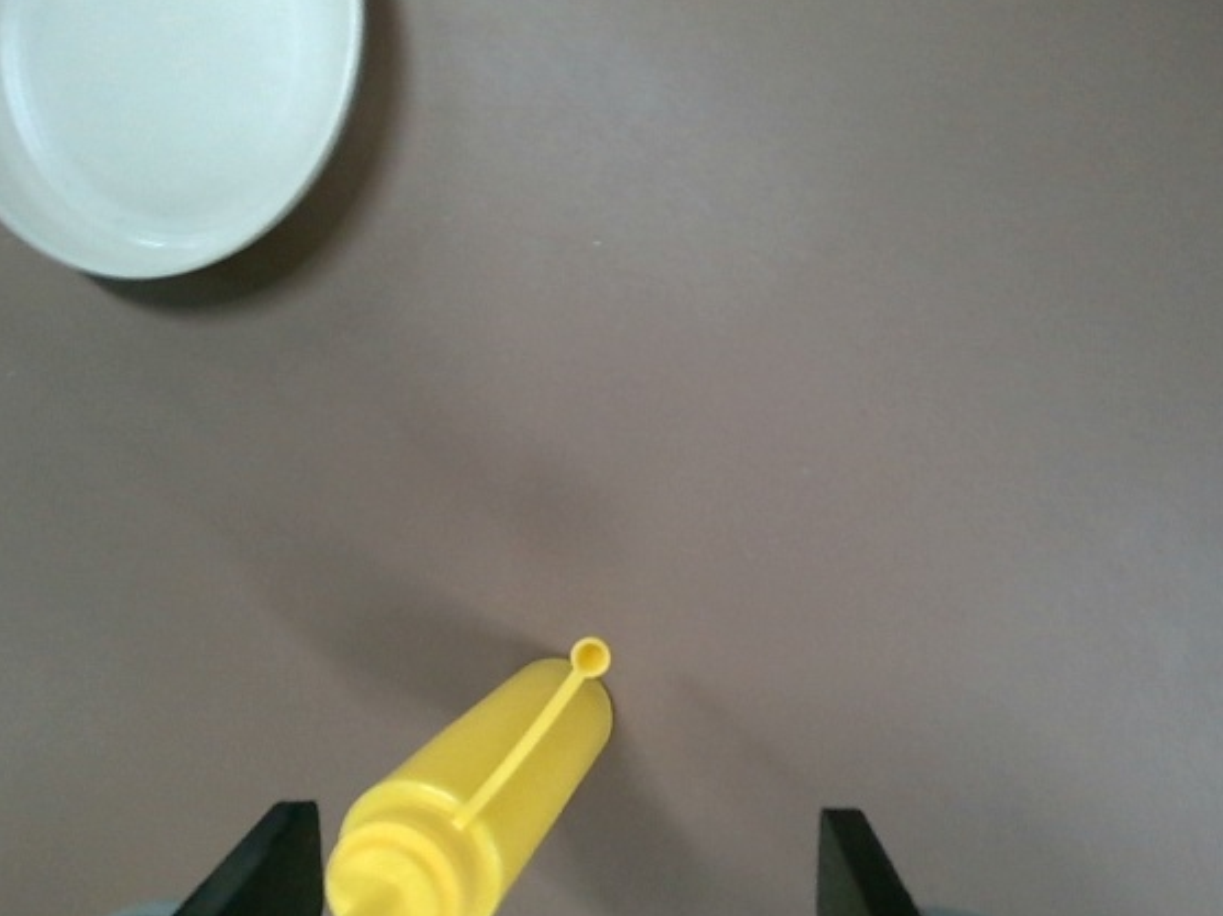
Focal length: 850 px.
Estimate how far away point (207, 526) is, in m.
0.385
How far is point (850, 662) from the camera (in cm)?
33.9
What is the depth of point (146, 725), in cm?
40.3
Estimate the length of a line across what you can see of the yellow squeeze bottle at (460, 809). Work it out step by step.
Real size: about 4.6 cm
Edges: (401, 769), (530, 856)
Apparent size = sqrt((530 - 401)^2 + (856 - 769)^2) = 156 px
